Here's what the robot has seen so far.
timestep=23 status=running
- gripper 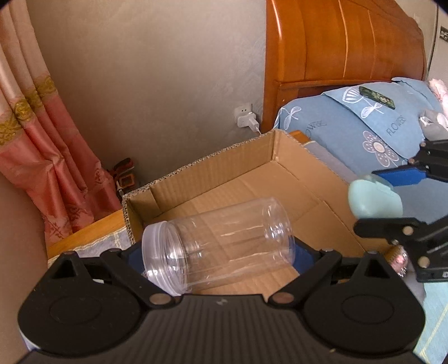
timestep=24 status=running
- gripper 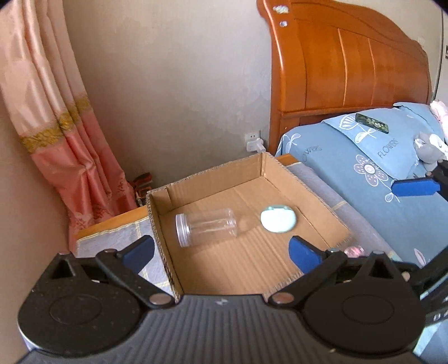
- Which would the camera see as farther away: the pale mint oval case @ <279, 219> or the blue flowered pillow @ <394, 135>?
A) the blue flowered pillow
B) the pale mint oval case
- A
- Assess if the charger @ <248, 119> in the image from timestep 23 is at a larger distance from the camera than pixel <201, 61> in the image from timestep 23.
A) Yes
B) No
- A
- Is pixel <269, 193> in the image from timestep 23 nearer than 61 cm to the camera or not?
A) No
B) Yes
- B
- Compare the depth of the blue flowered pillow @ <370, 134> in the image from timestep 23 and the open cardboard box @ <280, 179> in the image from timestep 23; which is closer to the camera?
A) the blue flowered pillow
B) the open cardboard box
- B
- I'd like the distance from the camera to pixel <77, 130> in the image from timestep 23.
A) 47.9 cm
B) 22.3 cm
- A
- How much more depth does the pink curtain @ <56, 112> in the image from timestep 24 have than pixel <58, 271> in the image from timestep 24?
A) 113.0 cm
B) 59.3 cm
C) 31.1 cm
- C
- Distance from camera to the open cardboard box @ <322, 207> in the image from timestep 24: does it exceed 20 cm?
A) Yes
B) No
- A
